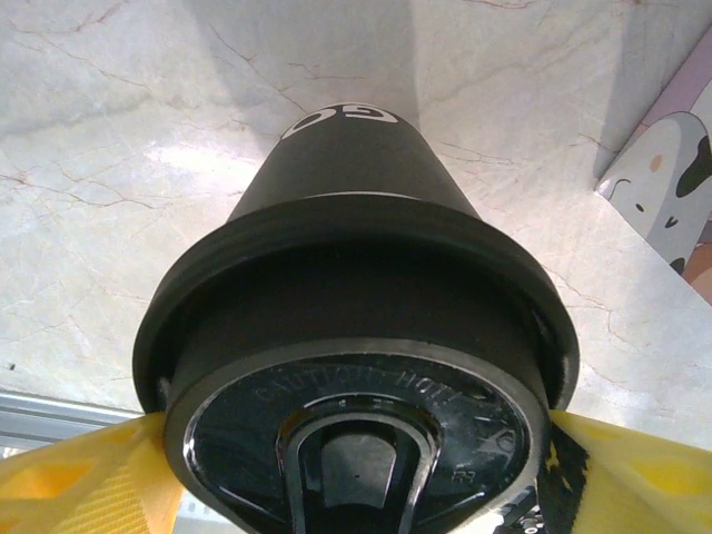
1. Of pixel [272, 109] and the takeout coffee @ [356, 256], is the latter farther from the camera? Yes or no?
No
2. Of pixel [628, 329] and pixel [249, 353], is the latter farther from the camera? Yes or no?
No
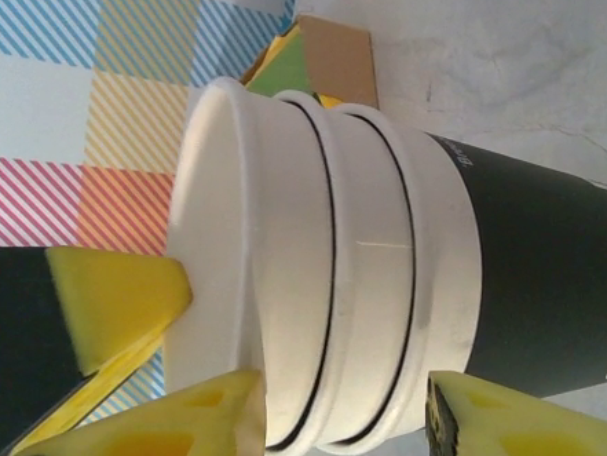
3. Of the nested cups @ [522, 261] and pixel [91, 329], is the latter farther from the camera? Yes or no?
Yes
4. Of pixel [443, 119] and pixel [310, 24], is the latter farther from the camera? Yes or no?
Yes
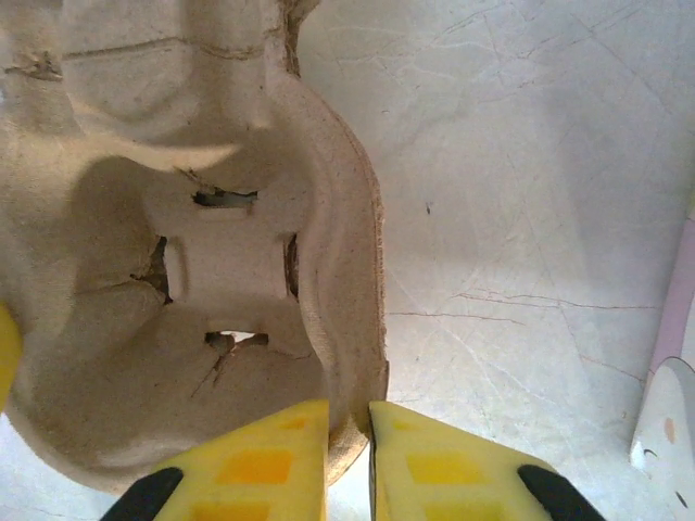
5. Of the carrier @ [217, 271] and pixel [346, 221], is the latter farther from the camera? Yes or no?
No
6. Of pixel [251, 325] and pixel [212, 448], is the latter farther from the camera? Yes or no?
No
